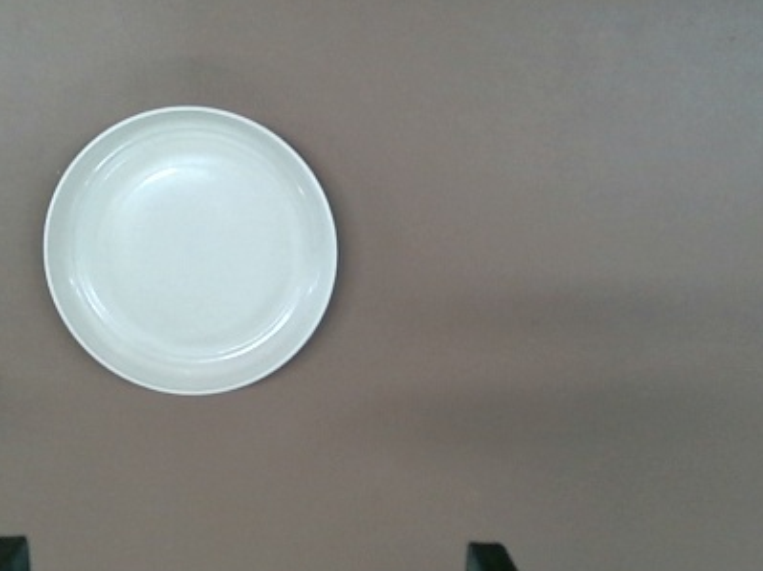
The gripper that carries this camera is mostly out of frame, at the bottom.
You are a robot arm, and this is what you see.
The side of the gripper that the plate located at (190, 233) is on is the left.
Along the tool axis, the plate located at (190, 233) sits beyond the tool tip by 0.37 metres.
